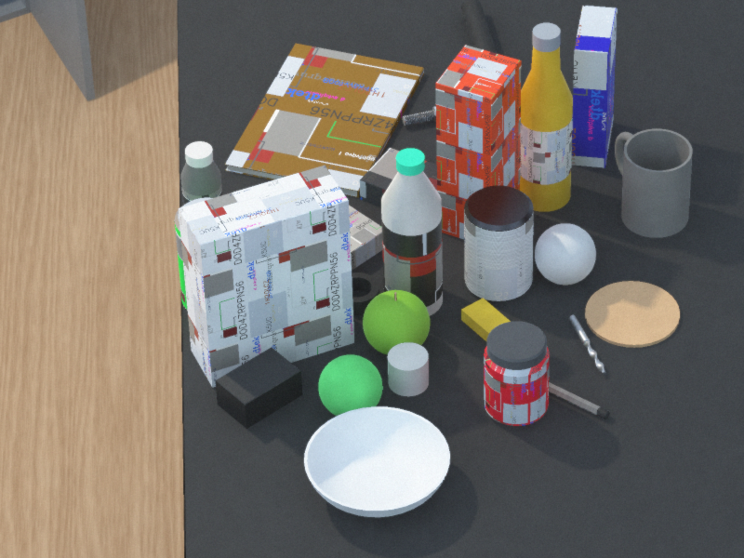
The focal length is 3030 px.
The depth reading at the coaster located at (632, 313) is 3.26 meters.
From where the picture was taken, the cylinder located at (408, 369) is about 3.15 meters away.
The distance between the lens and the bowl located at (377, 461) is 3.10 meters.
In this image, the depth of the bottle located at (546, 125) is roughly 3.31 meters.
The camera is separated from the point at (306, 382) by 3.20 meters.
